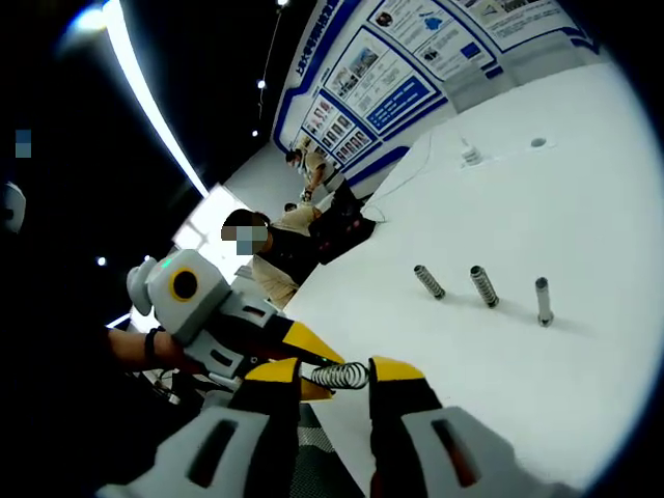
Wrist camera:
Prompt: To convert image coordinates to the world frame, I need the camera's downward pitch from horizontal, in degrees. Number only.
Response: 15

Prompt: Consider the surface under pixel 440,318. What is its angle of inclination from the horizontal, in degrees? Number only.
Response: 0

